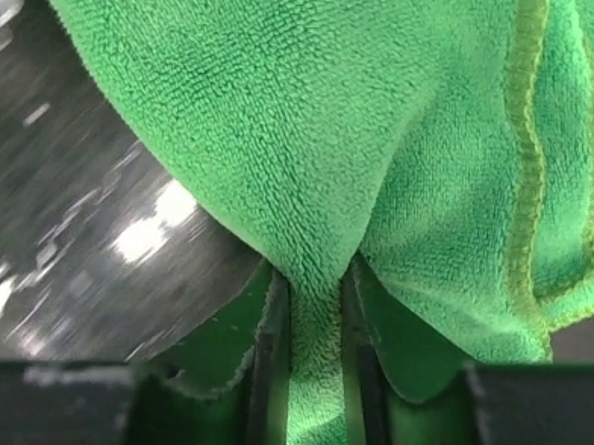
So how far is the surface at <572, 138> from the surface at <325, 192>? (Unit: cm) Around 6.3 centimeters, point to point.
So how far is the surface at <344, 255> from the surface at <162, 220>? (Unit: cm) Around 4.9 centimeters, point to point.
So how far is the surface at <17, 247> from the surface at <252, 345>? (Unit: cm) Around 9.2 centimeters, point to point.
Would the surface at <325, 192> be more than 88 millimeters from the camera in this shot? yes
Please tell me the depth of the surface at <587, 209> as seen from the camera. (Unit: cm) That's 14.5 centimeters.
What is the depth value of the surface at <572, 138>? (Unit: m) 0.138 meters, roughly.
